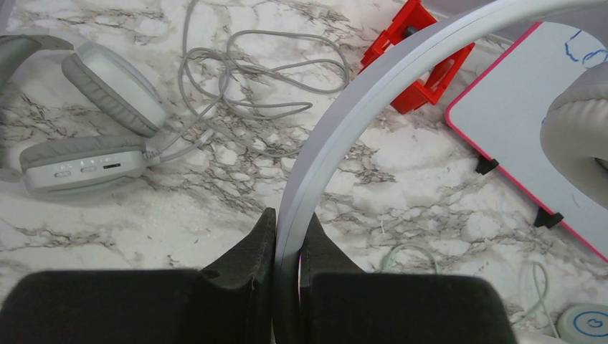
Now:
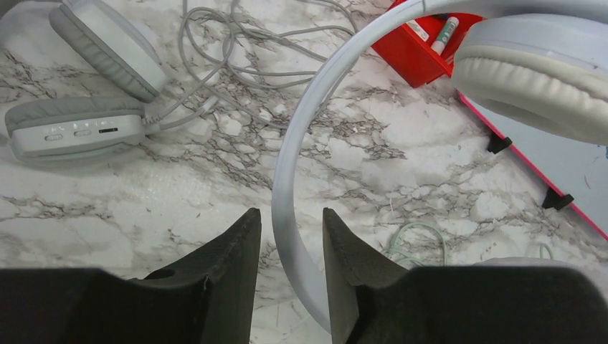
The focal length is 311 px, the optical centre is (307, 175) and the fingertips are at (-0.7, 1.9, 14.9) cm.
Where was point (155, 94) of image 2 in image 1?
[155, 130]
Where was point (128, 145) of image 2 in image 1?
[130, 177]
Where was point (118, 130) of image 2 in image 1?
[121, 166]
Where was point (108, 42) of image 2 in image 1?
[113, 86]
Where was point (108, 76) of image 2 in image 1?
[113, 115]
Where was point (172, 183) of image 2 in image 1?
[172, 211]
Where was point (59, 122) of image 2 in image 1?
[68, 160]
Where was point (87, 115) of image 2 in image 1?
[92, 153]
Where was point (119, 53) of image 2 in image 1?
[123, 95]
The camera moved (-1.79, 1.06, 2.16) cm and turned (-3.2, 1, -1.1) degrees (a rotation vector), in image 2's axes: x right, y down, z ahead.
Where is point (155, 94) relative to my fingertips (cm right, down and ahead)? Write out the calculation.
Same point in image 1: (155, 130)
Lens distortion: small
With the camera's turn undone = (155, 130) rotated by (3.2, -1, 1.1) degrees = (148, 109)
Shift in y = 109 - 94 = 15 px
Pixels from centre = 109 - 175 = -66 px
Depth = (focal length · move down - pixels from centre · move ahead) / shift = (311 · 1.06 - (-66) · 2.16) / 15 = (329.66 - (-142.56)) / 15 = 472.22 / 15 = 31.5 cm
Right of the camera = (x - centre x) · depth / focal length = (155 - 307) · 31.5 / 311 = -15.4 cm
Down from the camera = (y - centre y) · depth / focal length = (94 - 175) · 31.5 / 311 = -8.2 cm
From the fingertips = (right, down, depth) - fingertips = (-15.4, -8.2, 31.5) - (-0.7, 1.9, 14.9) = (-14.7, -10.1, 16.6) cm
Between the fingers? no
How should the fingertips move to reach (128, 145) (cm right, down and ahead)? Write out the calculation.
Same point in image 1: (130, 177)
Lens distortion: small, but there's too little parallax to triangulate reliably
Depth ≈ 30.9 cm
Right of the camera ≈ -17.9 cm
Down from the camera ≈ -3.1 cm
From the fingertips = (right, down, depth) - fingertips = (-17.9, -3.1, 30.9) - (-0.7, 1.9, 14.9) = (-17.2, -5.0, 16.0) cm
Between the fingers? no
